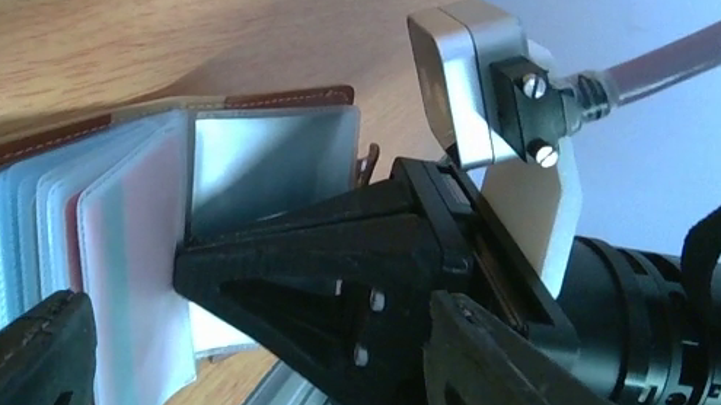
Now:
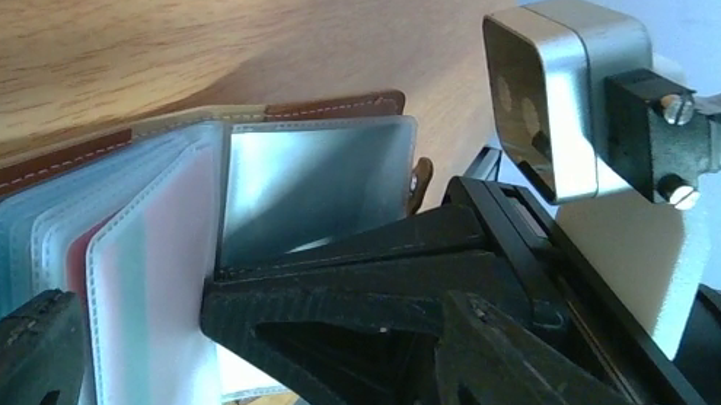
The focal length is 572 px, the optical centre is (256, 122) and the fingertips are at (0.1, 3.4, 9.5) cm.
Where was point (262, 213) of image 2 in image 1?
[225, 189]
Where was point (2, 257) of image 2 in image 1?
[11, 211]
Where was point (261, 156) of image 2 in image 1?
[222, 140]
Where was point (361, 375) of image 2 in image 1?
[315, 323]
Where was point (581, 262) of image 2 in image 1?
[494, 223]
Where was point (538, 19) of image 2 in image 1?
[444, 21]
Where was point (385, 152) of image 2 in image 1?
[333, 136]
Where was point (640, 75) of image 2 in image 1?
[515, 60]
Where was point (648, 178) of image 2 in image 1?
[521, 142]
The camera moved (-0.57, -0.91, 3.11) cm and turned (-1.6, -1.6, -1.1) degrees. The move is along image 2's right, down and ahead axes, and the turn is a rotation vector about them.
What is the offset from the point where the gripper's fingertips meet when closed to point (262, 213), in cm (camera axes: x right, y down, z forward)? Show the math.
Match in image 1: (225, 189)
Lens distortion: small
With the camera's turn undone = (225, 189) rotated by (1.6, 1.6, 1.1) degrees = (240, 172)
Shift in y = 172 − 213 = -41 px
Pixels from centre = 172 − 122 = 50 px
Depth = (focal length × move down − pixels from centre × move ahead) / shift = (572 × (-0.91) − 50 × 3.11) / (-41) = (-520.52 − 155.5) / (-41) = -676.02 / (-41) = 16.5 cm
Right of the camera = (x − centre x) × depth / focal length = (262 − 256) × 16.5 / 572 = 0.2 cm
Down from the camera = (y − centre y) × depth / focal length = (213 − 122) × 16.5 / 572 = 2.6 cm
From the fingertips = (right, down, depth) − fingertips = (0.2, 2.6, 16.5) − (0.1, 3.4, 9.5) = (0.1, -0.8, 7.0) cm
Between the fingers? no
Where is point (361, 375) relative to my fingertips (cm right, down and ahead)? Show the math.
Match in image 1: (315, 323)
Lens distortion: small
With the camera's turn undone = (315, 323) rotated by (1.6, 1.6, 1.1) degrees = (327, 307)
Shift in y = 307 − 375 = -68 px
Pixels from centre = 307 − 122 = 185 px
Depth = (focal length × move down − pixels from centre × move ahead) / shift = (572 × (-0.91) − 185 × 3.11) / (-68) = (-520.52 − 575.35) / (-68) = -1095.87 / (-68) = 16.1 cm
Right of the camera = (x − centre x) × depth / focal length = (361 − 256) × 16.1 / 572 = 3.0 cm
Down from the camera = (y − centre y) × depth / focal length = (375 − 122) × 16.1 / 572 = 7.1 cm
From the fingertips = (right, down, depth) − fingertips = (3.0, 7.1, 16.1) − (0.1, 3.4, 9.5) = (2.9, 3.7, 6.6) cm
Between the fingers? no
